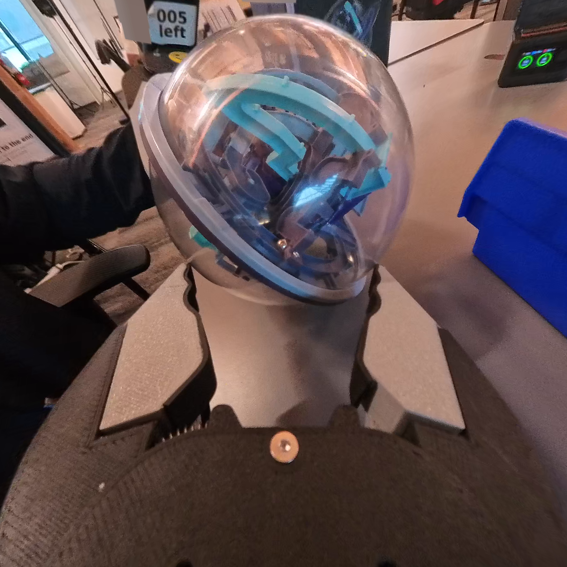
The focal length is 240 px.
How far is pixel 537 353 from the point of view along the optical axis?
0.145 metres

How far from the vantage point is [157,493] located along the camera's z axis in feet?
0.142

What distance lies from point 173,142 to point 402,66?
621mm

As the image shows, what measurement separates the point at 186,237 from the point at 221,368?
122 mm

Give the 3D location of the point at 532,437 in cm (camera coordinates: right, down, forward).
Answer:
(12.9, 8.0, 12.3)

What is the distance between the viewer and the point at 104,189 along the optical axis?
0.299m

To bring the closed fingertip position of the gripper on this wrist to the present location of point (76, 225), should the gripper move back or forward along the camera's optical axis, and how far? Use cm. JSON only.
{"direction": "forward", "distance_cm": 16.8}

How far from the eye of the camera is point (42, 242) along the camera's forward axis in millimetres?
319

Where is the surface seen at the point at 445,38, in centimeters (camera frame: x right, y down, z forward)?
(35.5, -53.5, 52.0)

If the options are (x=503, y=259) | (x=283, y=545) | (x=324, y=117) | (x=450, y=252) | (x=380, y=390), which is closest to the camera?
(x=283, y=545)

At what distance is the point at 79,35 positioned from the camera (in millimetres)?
4245

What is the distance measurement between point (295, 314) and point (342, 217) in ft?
0.383

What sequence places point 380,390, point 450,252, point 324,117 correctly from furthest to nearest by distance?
point 450,252 > point 324,117 > point 380,390

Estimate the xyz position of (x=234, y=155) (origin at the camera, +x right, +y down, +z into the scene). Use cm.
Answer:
(-1.9, -4.9, 9.0)

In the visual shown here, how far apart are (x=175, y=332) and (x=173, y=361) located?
13 millimetres

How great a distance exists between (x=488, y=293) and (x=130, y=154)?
0.385 metres

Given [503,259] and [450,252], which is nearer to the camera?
[503,259]

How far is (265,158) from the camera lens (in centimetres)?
9.2

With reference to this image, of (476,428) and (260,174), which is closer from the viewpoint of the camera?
(476,428)

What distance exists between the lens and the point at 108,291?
1524 mm

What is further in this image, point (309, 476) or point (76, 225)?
point (76, 225)

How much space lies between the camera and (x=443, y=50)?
0.481 meters

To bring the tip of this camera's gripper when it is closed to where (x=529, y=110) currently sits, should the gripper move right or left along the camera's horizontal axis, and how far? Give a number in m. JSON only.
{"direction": "right", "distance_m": 0.304}

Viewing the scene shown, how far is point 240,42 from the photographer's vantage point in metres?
0.094

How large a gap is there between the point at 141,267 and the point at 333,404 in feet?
1.269

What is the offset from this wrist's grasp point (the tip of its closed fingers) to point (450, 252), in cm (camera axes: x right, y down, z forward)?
(14.2, -1.2, 4.9)

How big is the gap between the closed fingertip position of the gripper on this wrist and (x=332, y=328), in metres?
0.072
